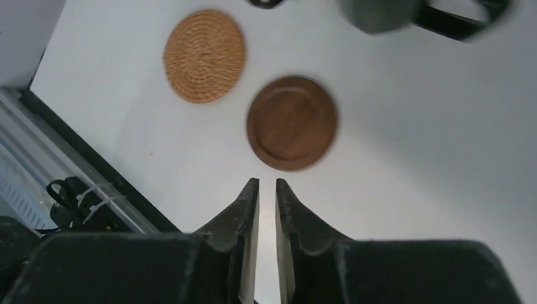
[request] Please work out how wide the dark wooden coaster at (291, 123) is.
[reply] approx. 9 centimeters
[request] Find the real distance, not the image one, between the dark wooden coaster at (291, 123) and the woven coaster at (204, 50).
[reply] approx. 12 centimeters
